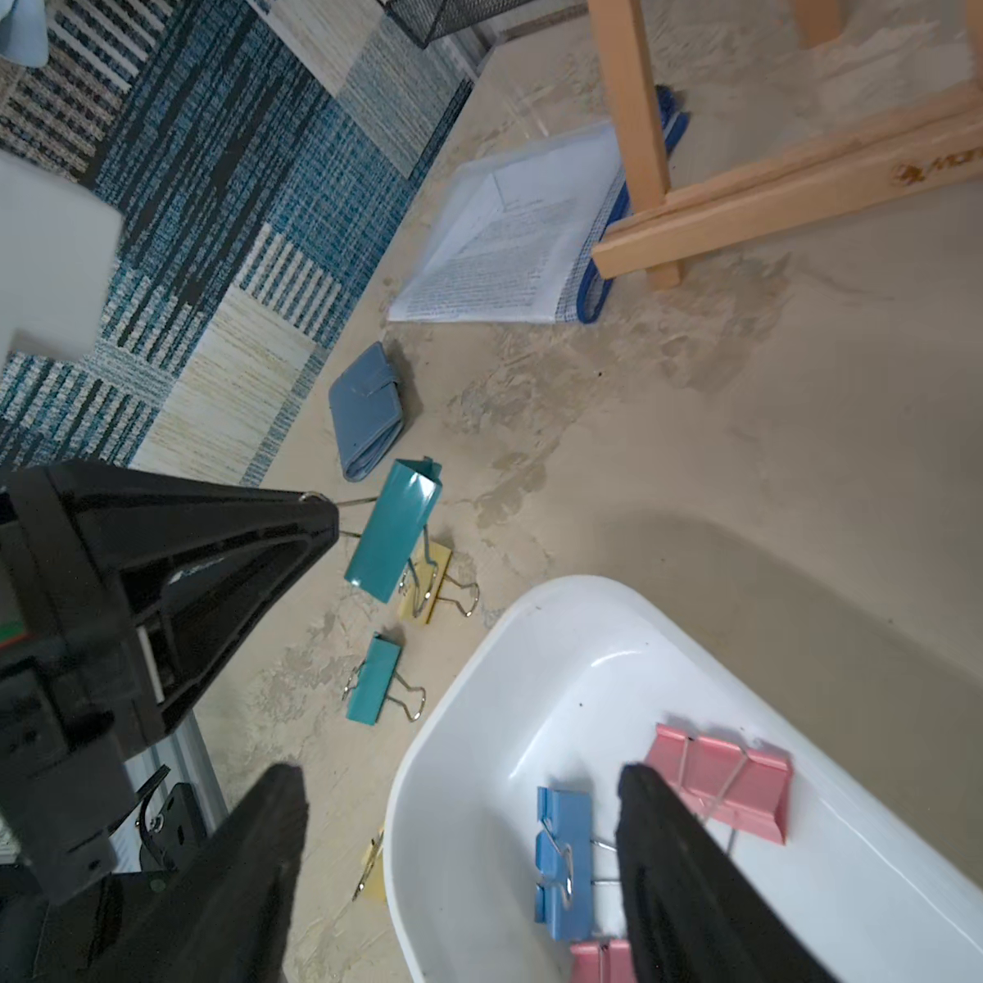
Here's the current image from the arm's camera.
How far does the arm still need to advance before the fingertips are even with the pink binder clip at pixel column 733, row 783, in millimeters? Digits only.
79
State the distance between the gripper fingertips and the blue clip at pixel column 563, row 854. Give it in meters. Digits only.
0.182
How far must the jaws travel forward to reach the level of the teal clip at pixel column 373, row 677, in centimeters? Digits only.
20.9
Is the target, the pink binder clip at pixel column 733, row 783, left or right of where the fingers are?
right
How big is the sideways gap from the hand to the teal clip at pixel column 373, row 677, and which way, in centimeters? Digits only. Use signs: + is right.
-5.8
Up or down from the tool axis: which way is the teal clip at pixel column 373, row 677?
down
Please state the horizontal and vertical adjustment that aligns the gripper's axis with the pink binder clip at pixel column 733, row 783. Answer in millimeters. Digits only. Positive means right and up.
(103, -100)
